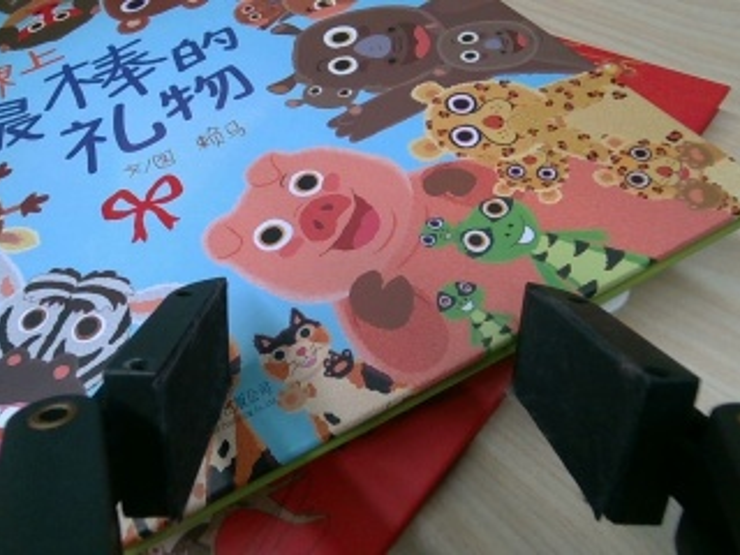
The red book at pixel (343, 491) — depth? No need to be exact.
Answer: 11 cm
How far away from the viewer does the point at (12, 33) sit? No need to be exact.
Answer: 19 cm
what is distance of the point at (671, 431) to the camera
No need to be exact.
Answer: 7 cm
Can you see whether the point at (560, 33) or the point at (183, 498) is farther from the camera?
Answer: the point at (560, 33)
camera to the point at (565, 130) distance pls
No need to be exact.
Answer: 14 cm
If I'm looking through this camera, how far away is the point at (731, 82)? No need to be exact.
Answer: 18 cm
